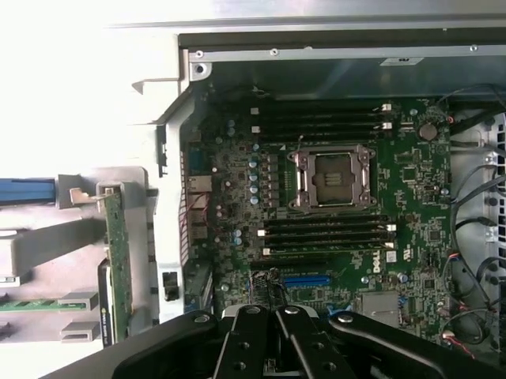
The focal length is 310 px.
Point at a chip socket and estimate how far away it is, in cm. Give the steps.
Position in the image: (333, 173)
Endpoints: (298, 180), (369, 177)
Size in the image = √((369 - 298)² + (180 - 177)²) = 71 px
Physical size ≈ 8.3 cm
Distance from the camera = focal length × physical size / size in the image = 310 × 8.3 / 71 = 36.2 cm
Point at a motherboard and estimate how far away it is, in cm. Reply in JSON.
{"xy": [327, 193], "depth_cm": 35.8}
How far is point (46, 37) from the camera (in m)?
0.364
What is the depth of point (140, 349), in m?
0.084
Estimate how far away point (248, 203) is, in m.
0.358
